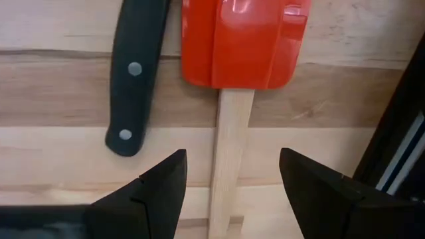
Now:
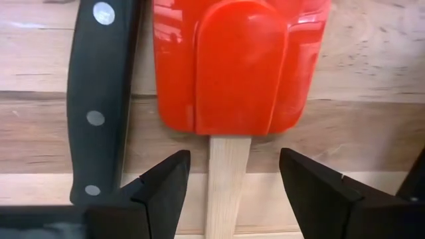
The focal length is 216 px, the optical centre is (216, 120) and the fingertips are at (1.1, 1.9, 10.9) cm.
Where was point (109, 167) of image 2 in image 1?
[140, 117]
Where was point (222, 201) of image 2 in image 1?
[227, 154]
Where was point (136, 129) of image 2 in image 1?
[161, 86]
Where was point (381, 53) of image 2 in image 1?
[354, 25]
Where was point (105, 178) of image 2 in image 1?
[136, 126]
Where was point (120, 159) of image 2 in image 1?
[147, 112]
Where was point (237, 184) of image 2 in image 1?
[240, 138]
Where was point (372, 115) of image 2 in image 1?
[347, 77]
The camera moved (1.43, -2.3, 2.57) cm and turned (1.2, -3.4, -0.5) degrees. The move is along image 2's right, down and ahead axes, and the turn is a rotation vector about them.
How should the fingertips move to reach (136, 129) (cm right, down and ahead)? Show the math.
Match in image 1: (161, 86)
Lens distortion: small
With the camera's turn undone = (161, 86) rotated by (-1.2, 3.4, 0.5) degrees = (175, 91)
Shift in x = 175 - 136 = 39 px
Pixels from centre = 175 - 216 = -41 px
Depth = (focal length * move right - pixels from centre * move ahead) / shift = (216 * 1.43 - (-41) * 2.57) / 39 = (308.88 - (-105.37)) / 39 = 414.25 / 39 = 10.6 cm
Right of the camera = (x - centre x) * depth / focal length = (136 - 216) * 10.6 / 216 = -3.9 cm
Down from the camera = (y - centre y) * depth / focal length = (129 - 120) * 10.6 / 216 = 0.4 cm
Offset = (right, down, depth) - fingertips = (-3.9, 0.4, 10.6) - (1.1, 1.9, 10.9) = (-5.0, -1.5, -0.3) cm
Between the fingers? no
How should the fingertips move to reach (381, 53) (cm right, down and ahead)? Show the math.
Match in image 1: (354, 25)
Lens distortion: small
With the camera's turn undone = (354, 25) rotated by (-1.2, 3.4, 0.5) degrees = (372, 28)
Shift in y = 28 - 53 = -25 px
Pixels from centre = 28 - 120 = -92 px
Depth = (focal length * move down - pixels from centre * move ahead) / shift = (216 * (-2.3) - (-92) * 2.57) / (-25) = (-496.8 - (-236.44)) / (-25) = -260.36 / (-25) = 10.4 cm
Right of the camera = (x - centre x) * depth / focal length = (381 - 216) * 10.4 / 216 = 7.9 cm
Down from the camera = (y - centre y) * depth / focal length = (53 - 120) * 10.4 / 216 = -3.2 cm
Offset = (right, down, depth) - fingertips = (7.9, -3.2, 10.4) - (1.1, 1.9, 10.9) = (6.8, -5.1, -0.5) cm
Between the fingers? no
